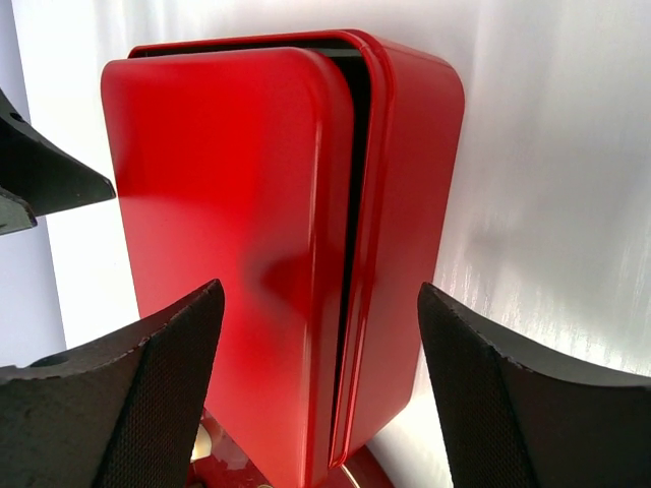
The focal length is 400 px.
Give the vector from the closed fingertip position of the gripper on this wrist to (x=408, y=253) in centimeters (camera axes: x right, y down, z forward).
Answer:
(3.5, -1.4, 0.8)

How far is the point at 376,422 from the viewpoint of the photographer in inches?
7.26

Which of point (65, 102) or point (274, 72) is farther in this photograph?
point (65, 102)

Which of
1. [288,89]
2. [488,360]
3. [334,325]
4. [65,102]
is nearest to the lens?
[488,360]

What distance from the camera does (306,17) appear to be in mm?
208

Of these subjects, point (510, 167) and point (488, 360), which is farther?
point (510, 167)

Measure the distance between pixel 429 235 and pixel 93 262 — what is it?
49.6 centimetres

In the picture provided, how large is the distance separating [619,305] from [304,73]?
132mm

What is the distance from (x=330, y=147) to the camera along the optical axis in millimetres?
119

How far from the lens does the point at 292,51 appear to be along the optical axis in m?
0.122

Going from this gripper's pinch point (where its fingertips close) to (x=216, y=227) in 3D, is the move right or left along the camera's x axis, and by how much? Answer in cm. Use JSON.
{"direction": "left", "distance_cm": 4.4}

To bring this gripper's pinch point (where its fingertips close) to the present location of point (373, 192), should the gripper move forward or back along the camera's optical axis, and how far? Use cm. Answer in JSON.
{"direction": "back", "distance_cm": 1.9}

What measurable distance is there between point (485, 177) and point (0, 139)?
0.280 metres

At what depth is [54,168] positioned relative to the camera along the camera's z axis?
24.6 centimetres

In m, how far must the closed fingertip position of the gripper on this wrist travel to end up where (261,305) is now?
0.024

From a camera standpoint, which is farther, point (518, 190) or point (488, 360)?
point (518, 190)

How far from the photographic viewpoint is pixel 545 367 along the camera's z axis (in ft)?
0.238

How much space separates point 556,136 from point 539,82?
0.020 metres

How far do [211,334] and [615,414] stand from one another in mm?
112

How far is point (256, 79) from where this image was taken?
0.131 meters

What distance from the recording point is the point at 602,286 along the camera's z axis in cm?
14.0

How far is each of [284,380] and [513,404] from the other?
98 millimetres

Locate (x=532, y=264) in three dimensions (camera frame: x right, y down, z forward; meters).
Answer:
(0.080, 0.008, 0.155)

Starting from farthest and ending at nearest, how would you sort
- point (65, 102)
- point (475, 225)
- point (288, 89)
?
point (65, 102) → point (475, 225) → point (288, 89)

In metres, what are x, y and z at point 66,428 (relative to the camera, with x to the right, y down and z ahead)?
(-0.040, 0.028, 0.060)

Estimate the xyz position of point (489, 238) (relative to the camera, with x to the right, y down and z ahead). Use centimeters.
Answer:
(6.7, -0.2, 16.4)

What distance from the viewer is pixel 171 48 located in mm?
195
